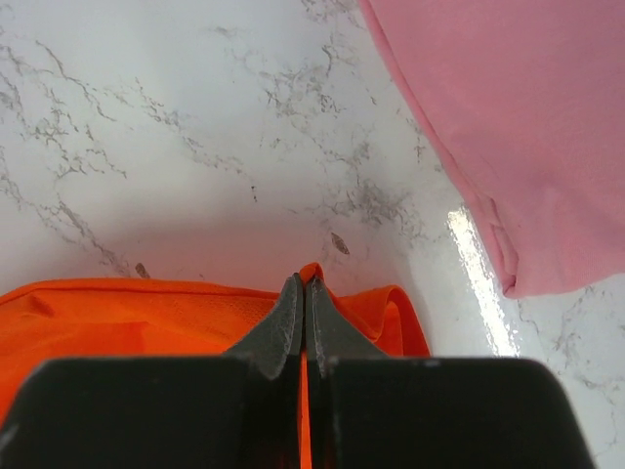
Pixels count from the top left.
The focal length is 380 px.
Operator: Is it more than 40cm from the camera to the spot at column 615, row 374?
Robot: no
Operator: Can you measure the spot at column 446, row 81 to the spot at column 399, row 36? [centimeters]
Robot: 2.7cm
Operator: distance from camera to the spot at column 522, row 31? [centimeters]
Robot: 14.9cm
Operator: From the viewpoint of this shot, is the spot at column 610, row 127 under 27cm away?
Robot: yes
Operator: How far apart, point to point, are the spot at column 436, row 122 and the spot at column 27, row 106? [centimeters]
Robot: 24.8cm
